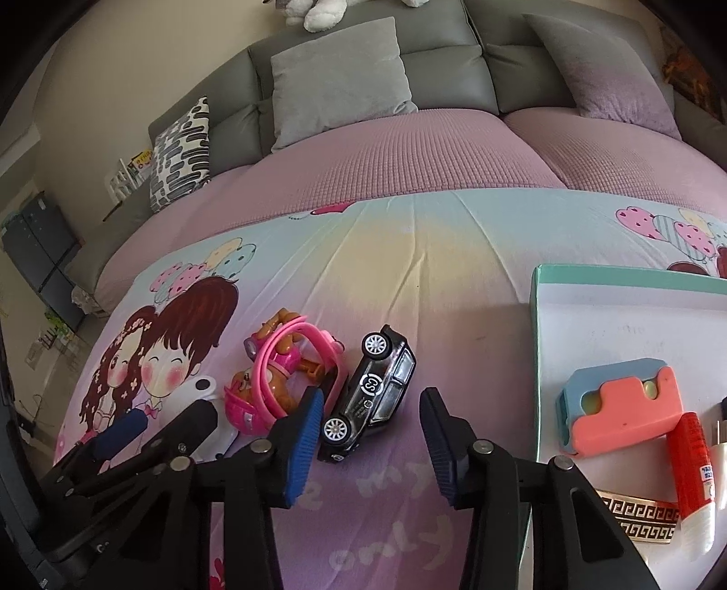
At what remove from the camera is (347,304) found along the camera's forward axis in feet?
0.63

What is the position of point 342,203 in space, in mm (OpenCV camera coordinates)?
(-31, -141, 314)

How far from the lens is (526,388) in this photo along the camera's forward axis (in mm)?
123

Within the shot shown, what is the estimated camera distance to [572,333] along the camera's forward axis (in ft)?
0.41

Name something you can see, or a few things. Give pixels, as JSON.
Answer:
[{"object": "gold key-pattern strip", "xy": [641, 518]}]

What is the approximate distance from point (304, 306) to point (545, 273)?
0.16 meters

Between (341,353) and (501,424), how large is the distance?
95mm

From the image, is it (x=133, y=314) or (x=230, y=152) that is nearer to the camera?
(x=133, y=314)

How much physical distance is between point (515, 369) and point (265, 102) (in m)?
1.10

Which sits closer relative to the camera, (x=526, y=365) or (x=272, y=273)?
(x=526, y=365)

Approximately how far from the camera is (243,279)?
252 millimetres

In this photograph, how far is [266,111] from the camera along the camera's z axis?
733 millimetres

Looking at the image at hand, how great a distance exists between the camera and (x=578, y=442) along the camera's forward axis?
0.08 metres

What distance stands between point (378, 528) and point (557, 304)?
0.512 ft

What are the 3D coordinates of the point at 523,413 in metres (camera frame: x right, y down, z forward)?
(0.076, 0.045, 0.116)

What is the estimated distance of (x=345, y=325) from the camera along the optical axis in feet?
0.60

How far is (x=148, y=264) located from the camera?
55.7cm

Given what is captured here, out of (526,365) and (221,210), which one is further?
(221,210)
